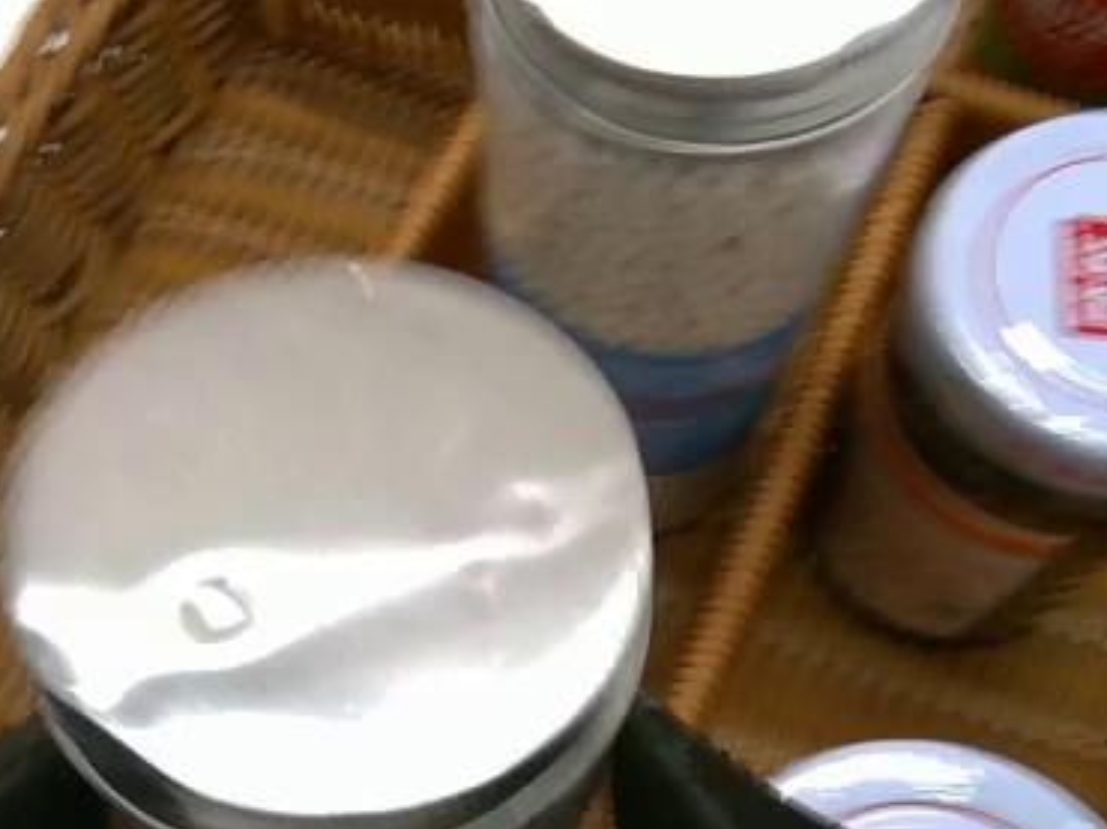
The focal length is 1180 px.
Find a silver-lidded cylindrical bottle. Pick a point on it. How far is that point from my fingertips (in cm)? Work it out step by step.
Where the fingertips would meet: at (361, 720), depth ≈ 14.9 cm
Silver-lidded cylindrical bottle: at (327, 564), depth ≈ 9.6 cm
Forward = object depth − fingertip depth = 9.6 − 14.9 = -5.3 cm
Right of the fingertips ≈ -0.1 cm
Down from the fingertips ≈ -1.9 cm
Distance = √(forward² + right² + down²) = √((-5.3)² + (-0.1)² + (-1.9)²) = 5.6 cm
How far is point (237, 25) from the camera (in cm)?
30.6
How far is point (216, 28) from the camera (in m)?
0.30
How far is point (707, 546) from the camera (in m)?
0.26
